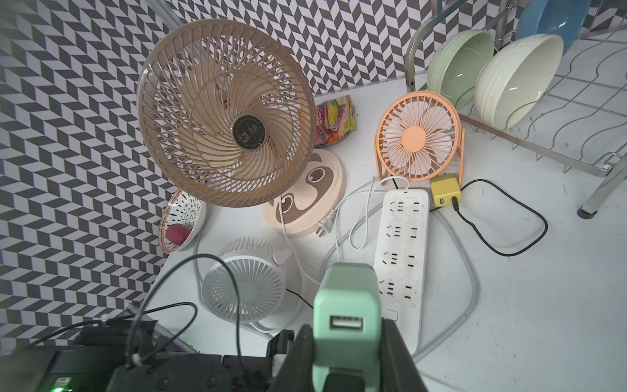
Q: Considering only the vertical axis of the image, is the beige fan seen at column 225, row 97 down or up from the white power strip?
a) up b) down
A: a
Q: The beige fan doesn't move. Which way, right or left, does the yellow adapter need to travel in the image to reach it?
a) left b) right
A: a
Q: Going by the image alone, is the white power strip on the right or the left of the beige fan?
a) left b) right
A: b
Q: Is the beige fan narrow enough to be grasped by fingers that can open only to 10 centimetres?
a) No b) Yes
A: a
